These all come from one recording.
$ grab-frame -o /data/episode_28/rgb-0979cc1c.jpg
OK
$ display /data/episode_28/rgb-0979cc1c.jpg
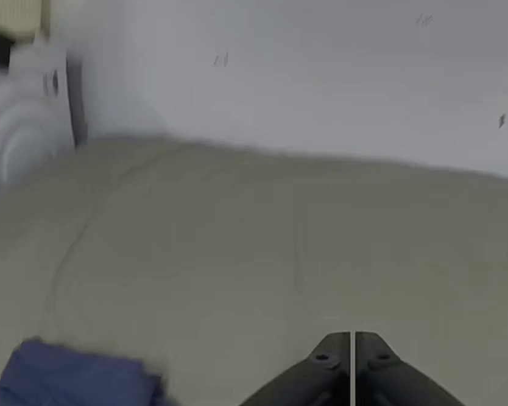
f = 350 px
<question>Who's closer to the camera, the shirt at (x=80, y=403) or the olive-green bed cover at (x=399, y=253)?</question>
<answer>The shirt</answer>
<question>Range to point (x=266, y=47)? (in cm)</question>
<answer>107.3 centimetres</answer>
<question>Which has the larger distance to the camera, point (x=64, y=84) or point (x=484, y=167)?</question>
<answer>Point (x=64, y=84)</answer>
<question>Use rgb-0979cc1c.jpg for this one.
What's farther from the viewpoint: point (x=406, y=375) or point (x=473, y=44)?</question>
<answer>Point (x=473, y=44)</answer>
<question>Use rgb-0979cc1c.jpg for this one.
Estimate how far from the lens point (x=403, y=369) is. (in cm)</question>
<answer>8.0 centimetres</answer>
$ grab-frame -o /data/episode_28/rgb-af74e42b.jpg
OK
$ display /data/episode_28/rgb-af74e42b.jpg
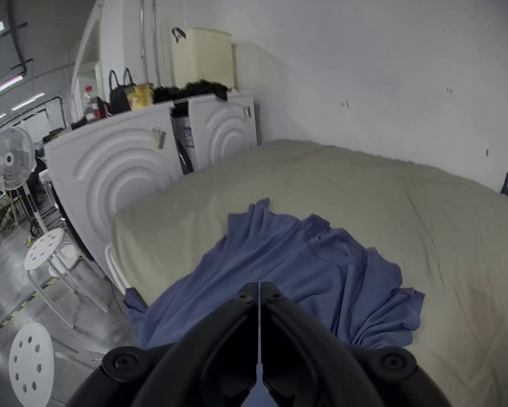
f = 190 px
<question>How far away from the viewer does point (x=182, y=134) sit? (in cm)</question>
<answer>89.3 centimetres</answer>
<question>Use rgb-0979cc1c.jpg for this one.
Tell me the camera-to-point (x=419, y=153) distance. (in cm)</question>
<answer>107.2 centimetres</answer>
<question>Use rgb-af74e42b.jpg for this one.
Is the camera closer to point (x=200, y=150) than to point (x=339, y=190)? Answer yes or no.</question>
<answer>No</answer>
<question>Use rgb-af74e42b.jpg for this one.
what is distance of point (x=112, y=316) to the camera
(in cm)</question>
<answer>69.0 centimetres</answer>
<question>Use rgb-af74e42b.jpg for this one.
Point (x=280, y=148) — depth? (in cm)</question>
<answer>102.0 centimetres</answer>
